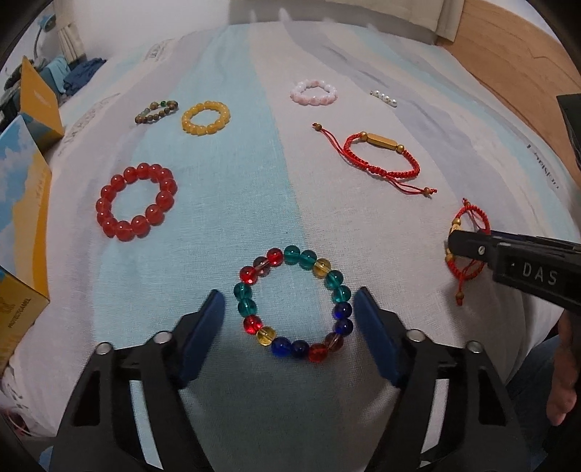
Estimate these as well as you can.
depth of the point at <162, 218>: 138 mm
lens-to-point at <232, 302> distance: 112 mm
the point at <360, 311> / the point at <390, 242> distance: 54 mm
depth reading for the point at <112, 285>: 108 mm
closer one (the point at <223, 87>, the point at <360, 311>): the point at <360, 311>
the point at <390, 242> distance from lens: 132 mm
